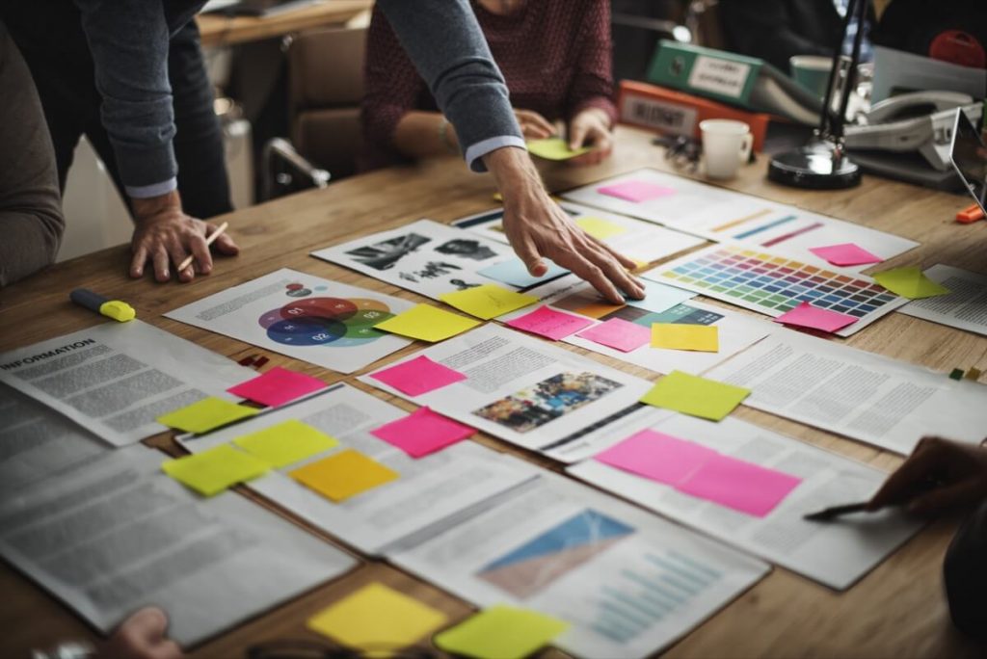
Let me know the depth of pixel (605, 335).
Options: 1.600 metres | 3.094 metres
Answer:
1.600 metres
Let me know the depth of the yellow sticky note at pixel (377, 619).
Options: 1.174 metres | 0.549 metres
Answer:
1.174 metres
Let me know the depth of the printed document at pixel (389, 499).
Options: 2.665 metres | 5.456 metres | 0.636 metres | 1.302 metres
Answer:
1.302 metres
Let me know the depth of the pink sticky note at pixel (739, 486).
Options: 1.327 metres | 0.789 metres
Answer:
1.327 metres
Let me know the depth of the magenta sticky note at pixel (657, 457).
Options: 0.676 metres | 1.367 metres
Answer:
1.367 metres
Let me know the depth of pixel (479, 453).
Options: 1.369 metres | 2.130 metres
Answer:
1.369 metres
